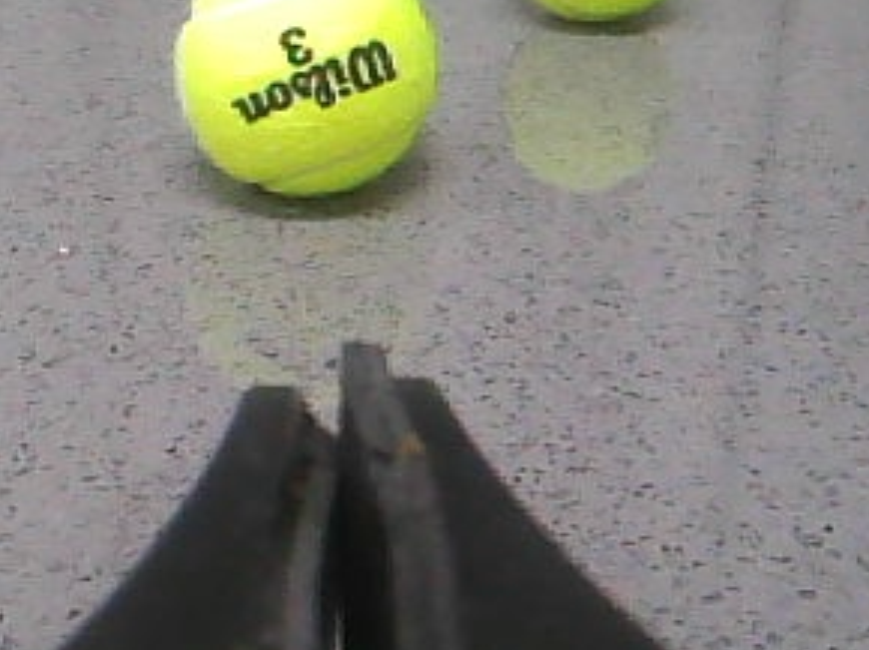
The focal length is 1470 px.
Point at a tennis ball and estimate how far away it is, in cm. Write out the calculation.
Pixel: (307, 46)
Edges: (187, 21), (428, 113)
Size in pixels = sqrt((428 - 187)**2 + (113 - 21)**2) = 258 px
Real size ~ 6.9 cm
Depth = focal length * real size / size in pixels = 1470 * 6.9 / 258 = 39.3 cm
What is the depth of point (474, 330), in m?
0.338
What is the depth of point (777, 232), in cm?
38.5
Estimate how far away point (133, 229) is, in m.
0.390
